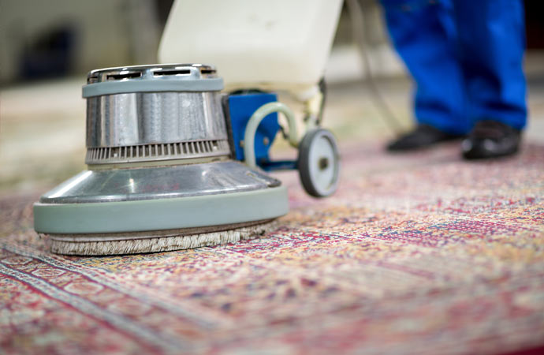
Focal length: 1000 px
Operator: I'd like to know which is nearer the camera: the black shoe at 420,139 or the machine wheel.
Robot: The machine wheel.
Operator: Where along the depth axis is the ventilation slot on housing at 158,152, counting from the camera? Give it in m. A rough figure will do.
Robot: Approximately 1.8 meters.
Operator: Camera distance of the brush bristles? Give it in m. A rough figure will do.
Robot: Approximately 1.7 meters.
